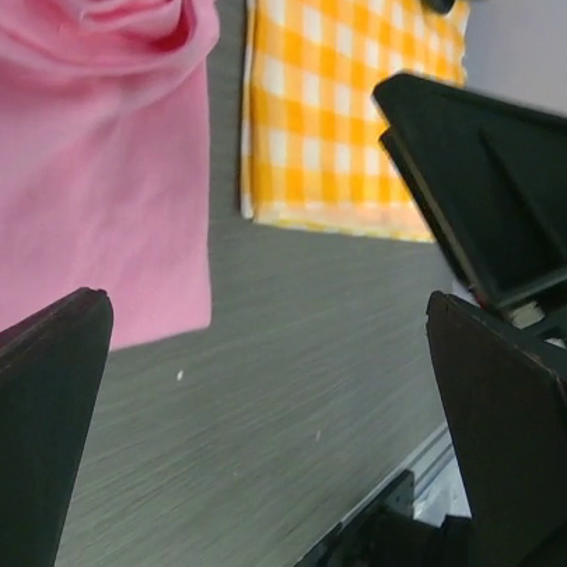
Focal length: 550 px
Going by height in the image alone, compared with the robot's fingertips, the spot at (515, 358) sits lower.
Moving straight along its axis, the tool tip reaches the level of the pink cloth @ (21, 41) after 12 cm.
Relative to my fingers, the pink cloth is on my left.
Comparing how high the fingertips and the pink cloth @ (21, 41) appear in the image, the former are lower.
